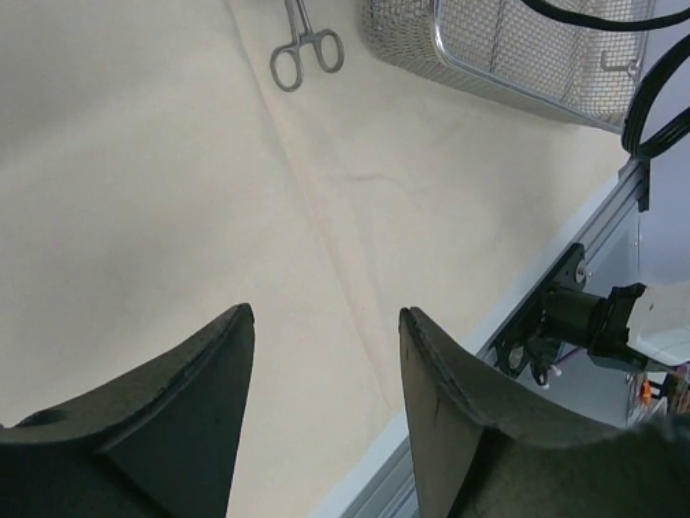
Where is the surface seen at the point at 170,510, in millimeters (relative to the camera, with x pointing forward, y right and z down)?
(81, -26, 38)

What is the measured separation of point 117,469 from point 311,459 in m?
0.359

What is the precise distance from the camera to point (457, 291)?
1.618 feet

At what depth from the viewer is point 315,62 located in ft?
1.084

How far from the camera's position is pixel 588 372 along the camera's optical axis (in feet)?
2.559

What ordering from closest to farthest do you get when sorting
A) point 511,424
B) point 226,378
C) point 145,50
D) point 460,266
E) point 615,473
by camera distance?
1. point 615,473
2. point 511,424
3. point 226,378
4. point 145,50
5. point 460,266

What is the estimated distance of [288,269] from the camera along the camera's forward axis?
1.139 feet

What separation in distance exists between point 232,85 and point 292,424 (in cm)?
22.8

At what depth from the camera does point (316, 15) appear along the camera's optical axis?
0.325m

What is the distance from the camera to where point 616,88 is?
549 millimetres

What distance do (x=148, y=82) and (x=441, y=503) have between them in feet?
0.798

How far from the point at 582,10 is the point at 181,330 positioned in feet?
1.690

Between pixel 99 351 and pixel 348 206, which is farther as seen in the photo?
pixel 348 206

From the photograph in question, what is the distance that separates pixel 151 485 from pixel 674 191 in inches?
33.92

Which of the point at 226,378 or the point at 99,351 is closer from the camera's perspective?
the point at 226,378

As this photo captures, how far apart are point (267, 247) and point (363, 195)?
87 mm

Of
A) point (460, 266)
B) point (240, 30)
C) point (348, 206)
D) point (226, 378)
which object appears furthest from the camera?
point (460, 266)

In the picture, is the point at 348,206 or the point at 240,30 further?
the point at 348,206

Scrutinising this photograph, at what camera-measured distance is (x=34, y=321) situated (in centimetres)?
24.7

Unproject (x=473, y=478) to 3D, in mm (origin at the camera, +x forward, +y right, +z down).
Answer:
(66, 16, 27)

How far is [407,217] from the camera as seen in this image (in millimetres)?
421

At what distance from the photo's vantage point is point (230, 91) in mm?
294

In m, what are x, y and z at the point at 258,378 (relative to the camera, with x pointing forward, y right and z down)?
(0.347, -0.056, 0.077)
